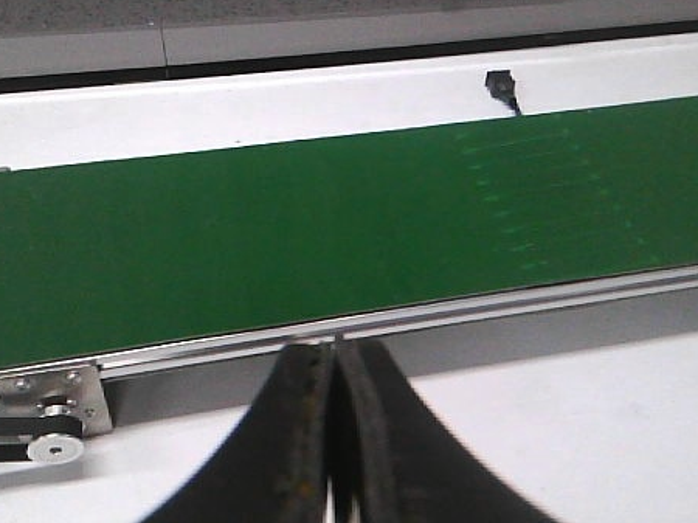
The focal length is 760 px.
What is the distance between the camera and pixel <641, 137>, in cm? Answer in JSON. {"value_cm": 51.6}
What is the distance between the camera and pixel <78, 137>, in cm? Answer in JSON. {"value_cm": 59.8}
What is the distance between the camera and pixel <639, 131>, in cm? Answer in JSON. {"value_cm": 51.9}
What is the distance between the camera and pixel <449, 100>, in cm? Answer in JSON. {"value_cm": 65.6}
What is the distance between the camera and pixel <165, 464>, in cm? Answer in JSON. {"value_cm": 42.3}
